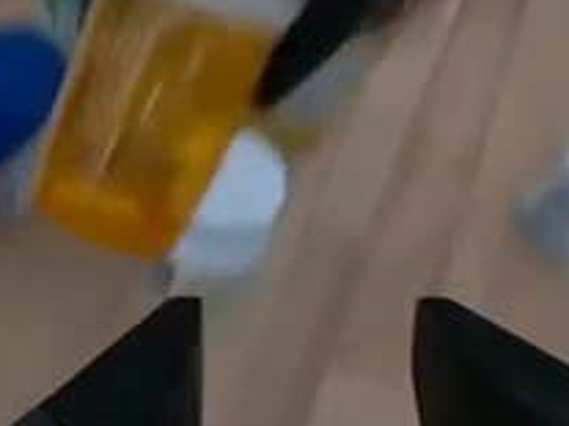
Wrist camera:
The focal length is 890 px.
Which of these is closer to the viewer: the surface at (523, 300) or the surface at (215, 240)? surface at (215, 240)
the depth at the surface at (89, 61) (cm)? 19
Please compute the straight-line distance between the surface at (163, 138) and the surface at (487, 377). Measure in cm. 12
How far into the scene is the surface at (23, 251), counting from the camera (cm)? 39
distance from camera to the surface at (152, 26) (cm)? 18
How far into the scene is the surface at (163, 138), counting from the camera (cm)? 19
